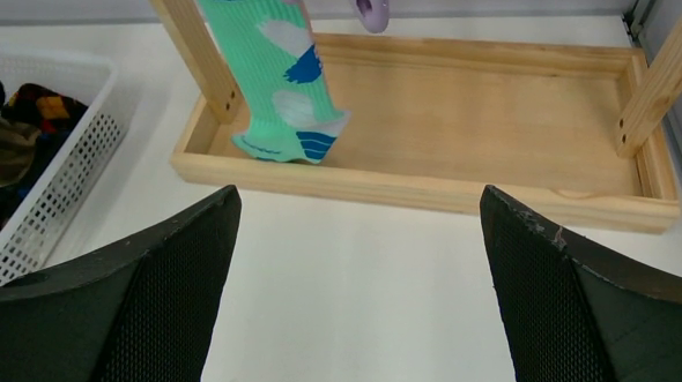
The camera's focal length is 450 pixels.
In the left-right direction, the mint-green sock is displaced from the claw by 7 centimetres to the left.
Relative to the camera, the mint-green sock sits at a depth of 32 centimetres.
